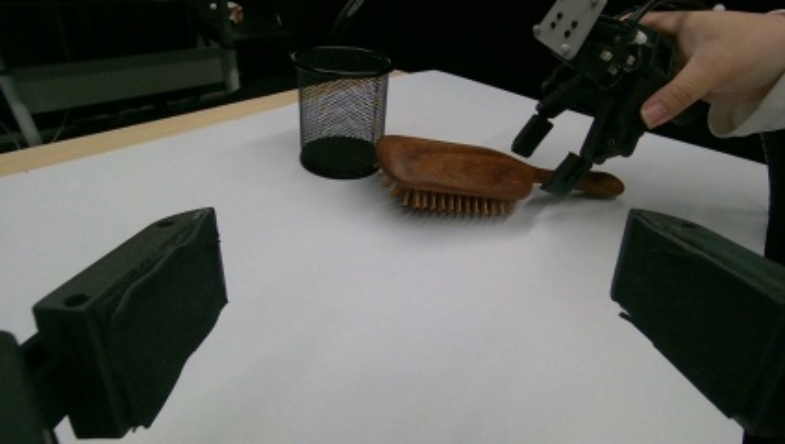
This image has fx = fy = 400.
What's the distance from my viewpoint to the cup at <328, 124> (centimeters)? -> around 35 cm
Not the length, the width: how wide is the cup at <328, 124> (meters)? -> around 0.08 m
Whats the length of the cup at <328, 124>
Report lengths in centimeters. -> around 13 cm
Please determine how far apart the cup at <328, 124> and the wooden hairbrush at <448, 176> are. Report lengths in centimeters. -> around 12 cm
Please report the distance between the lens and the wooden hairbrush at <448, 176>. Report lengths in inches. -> around 12 in
